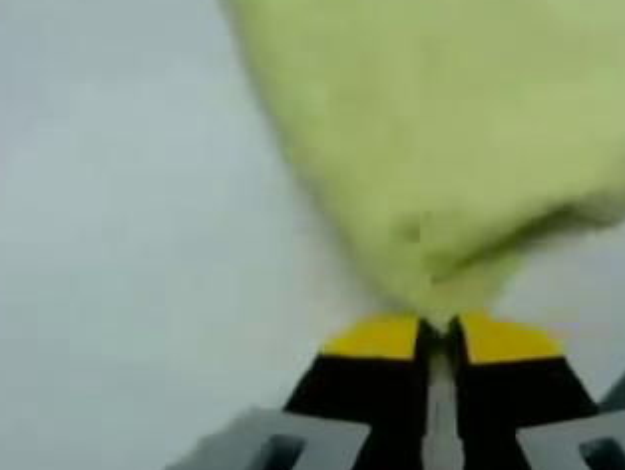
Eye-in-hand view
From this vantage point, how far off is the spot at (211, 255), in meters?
In this image, the depth of the spot at (211, 255) is roughly 0.126 meters.

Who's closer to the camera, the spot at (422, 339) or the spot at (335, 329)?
Weighing the spot at (422, 339) against the spot at (335, 329) for camera distance, the nearer is the spot at (422, 339).

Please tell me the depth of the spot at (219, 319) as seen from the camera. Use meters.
From the viewpoint of this photo, the spot at (219, 319) is 0.124 meters away.

